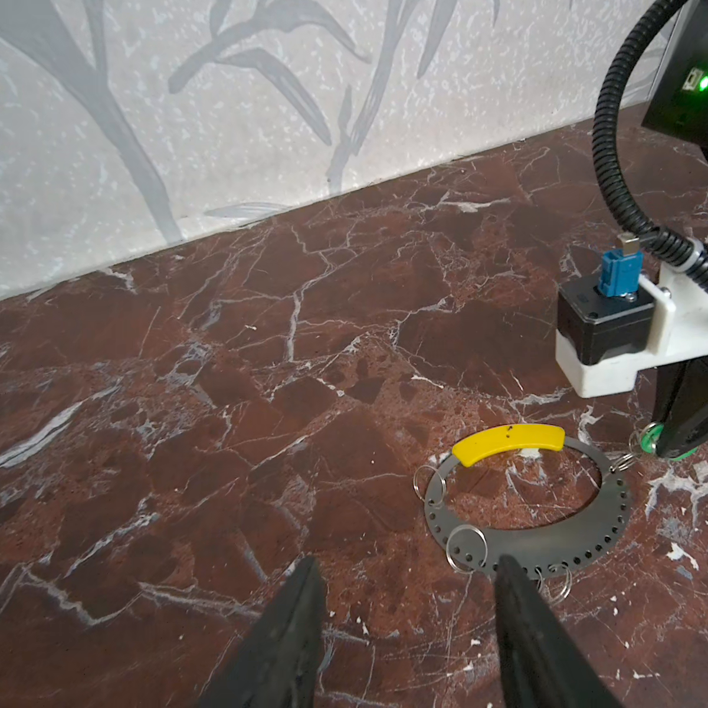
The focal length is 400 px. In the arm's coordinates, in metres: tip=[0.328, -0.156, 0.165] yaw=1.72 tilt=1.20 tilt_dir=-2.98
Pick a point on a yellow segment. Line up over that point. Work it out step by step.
Yellow segment: pixel (521, 436)
Spot straight below the gripper: (408, 668)
Offset right in the picture: about 0.082 m
Offset up in the picture: about 0.124 m
Picture right, in the arm's axes = (cos(yaw), sin(yaw)) = (cos(1.72), sin(1.72)) = (-0.149, 0.989)
Picture up, in the arm's axes = (-sin(yaw), cos(yaw)) = (-0.989, -0.149)
Move = offset right * picture right + offset up * picture up = 0.082 * (-0.149, 0.989) + 0.124 * (-0.989, -0.149) = (-0.135, 0.063) m
Target = tip + move = (0.328, -0.156) + (-0.135, 0.063) = (0.193, -0.093) m
Length of the move = sqrt((-0.135)^2 + 0.063^2) = 0.149 m
Lined up already (within 0.02 m)? 0.149 >= 0.02, so no
